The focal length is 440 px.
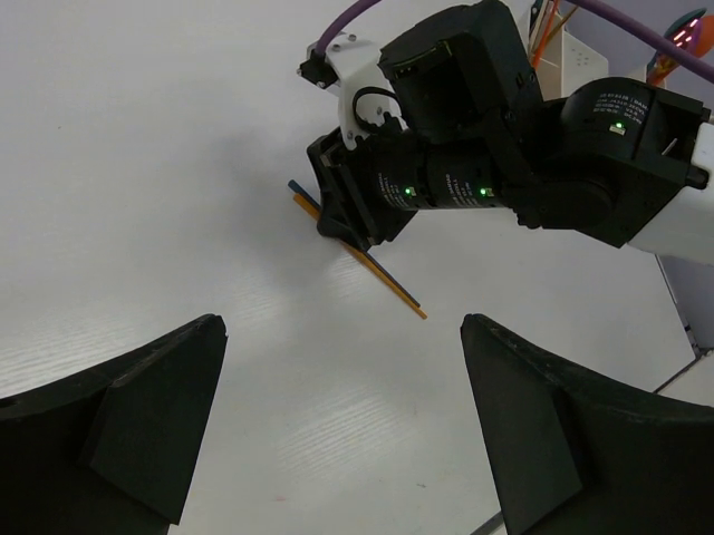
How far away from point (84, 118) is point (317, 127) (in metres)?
0.213

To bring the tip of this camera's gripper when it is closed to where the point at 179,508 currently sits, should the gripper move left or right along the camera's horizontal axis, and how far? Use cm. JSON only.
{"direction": "left", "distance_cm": 4.2}

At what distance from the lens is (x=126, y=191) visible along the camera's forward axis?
0.366 m

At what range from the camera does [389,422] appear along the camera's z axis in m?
0.426

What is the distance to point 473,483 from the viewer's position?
452mm

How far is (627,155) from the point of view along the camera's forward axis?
209 millimetres

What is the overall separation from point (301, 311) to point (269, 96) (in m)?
0.223

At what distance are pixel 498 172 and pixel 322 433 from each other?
27.3 centimetres

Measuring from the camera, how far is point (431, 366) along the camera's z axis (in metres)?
0.460

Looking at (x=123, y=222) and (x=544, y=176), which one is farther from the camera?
(x=123, y=222)

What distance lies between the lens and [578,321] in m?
0.574

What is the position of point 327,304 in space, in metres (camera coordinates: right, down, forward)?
(-0.032, 0.030, 0.424)

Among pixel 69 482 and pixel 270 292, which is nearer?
pixel 69 482

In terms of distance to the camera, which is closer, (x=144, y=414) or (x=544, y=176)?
(x=144, y=414)

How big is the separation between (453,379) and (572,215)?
275mm

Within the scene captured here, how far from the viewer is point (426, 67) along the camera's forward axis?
0.227 m

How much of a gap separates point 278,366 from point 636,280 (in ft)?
1.827

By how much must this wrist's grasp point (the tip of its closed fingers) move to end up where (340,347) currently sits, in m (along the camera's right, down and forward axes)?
(-0.013, 0.054, 0.272)

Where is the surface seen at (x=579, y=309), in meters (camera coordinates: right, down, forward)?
(0.293, 0.047, 0.580)

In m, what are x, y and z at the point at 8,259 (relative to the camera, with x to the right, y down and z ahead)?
(-0.261, -0.011, 0.321)

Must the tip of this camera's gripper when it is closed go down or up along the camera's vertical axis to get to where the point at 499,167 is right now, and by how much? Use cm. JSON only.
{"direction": "up", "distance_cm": 7.7}

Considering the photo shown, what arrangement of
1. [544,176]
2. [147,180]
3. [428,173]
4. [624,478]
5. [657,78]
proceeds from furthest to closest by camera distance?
[657,78]
[147,180]
[428,173]
[544,176]
[624,478]

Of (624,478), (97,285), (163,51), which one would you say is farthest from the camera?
(163,51)

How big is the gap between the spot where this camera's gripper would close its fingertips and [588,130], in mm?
165

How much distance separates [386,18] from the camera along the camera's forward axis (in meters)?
0.540

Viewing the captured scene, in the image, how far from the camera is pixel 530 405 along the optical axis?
0.094 meters

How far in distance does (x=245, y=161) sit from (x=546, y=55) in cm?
33.7
